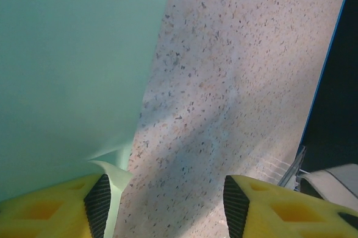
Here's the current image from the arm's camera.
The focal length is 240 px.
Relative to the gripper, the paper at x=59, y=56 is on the left.
